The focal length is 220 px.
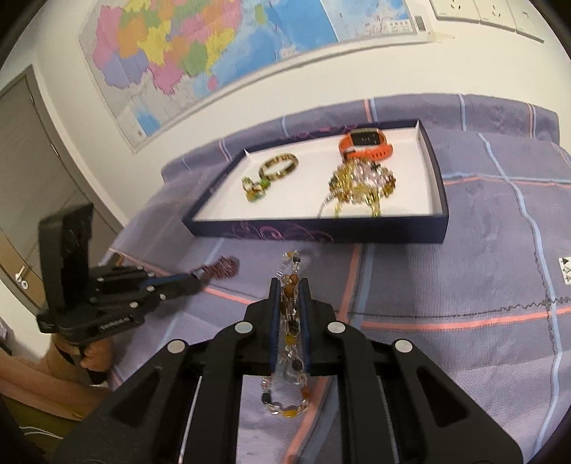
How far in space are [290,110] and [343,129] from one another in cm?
15.6

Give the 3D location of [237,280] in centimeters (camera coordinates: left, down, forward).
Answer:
(4.8, 4.8, 20.2)

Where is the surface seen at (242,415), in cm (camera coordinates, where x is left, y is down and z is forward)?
(3.1, 12.6, 10.7)

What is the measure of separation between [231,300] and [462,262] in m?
0.195

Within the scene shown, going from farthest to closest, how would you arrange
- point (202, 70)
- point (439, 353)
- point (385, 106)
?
point (202, 70) > point (385, 106) > point (439, 353)

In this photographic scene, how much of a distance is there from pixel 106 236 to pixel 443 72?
5.762 ft

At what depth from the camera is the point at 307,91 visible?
1.135 feet

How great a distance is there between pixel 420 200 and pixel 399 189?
2.6cm

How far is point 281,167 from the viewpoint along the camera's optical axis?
32.3 centimetres

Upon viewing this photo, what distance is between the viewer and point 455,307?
0.105 metres

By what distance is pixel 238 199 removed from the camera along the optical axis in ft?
1.018

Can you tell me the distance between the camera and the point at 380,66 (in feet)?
0.862

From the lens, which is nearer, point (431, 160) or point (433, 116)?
point (431, 160)

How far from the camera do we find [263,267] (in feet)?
0.659

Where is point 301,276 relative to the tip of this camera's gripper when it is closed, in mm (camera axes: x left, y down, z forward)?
(-10, 1, 48)

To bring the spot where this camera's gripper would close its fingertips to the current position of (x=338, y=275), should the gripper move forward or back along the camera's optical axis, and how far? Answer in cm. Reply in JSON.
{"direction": "forward", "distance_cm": 3.5}

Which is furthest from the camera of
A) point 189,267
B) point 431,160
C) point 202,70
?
point 202,70

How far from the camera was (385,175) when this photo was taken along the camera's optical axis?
0.206 m

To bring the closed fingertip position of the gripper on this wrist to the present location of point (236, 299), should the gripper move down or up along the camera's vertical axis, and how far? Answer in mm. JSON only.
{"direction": "down", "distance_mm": 26}

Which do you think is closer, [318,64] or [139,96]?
[318,64]

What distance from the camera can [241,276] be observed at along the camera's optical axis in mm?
204

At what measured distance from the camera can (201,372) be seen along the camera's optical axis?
0.064 m

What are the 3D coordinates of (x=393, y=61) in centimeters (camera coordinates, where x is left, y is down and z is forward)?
(-17.3, -27.5, 24.6)

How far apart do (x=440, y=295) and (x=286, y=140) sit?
12.16 inches

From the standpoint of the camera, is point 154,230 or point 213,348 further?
point 154,230

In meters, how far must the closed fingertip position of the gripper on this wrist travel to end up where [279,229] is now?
0.082

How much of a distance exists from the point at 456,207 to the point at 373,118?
0.768ft
